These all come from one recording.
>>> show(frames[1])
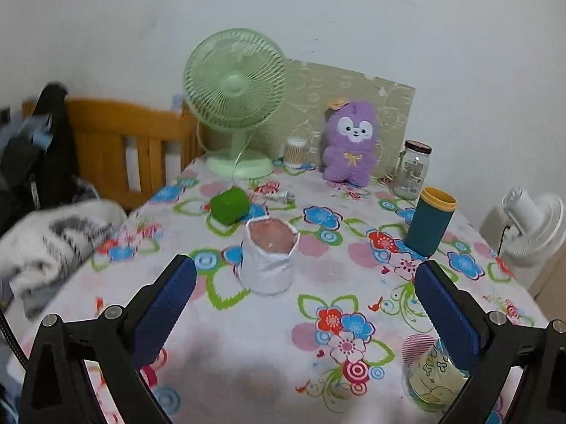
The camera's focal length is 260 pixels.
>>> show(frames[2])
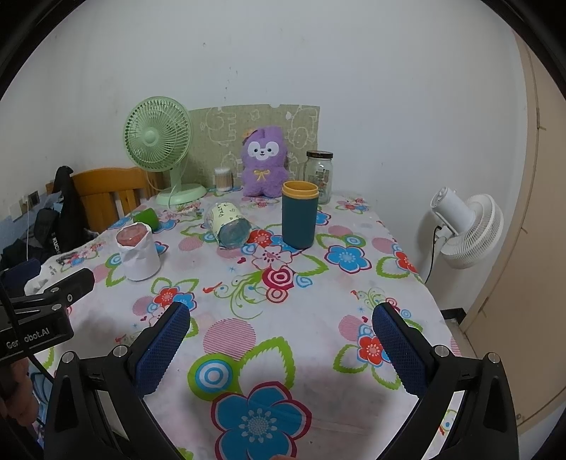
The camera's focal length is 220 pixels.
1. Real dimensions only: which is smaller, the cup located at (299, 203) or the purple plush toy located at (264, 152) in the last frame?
the cup
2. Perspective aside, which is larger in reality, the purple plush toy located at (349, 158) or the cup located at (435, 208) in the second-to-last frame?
the purple plush toy
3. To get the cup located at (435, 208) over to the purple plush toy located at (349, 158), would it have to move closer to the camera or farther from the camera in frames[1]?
farther
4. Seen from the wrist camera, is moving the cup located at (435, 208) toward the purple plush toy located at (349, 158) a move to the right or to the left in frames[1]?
left
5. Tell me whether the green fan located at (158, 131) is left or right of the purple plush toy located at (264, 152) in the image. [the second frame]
left
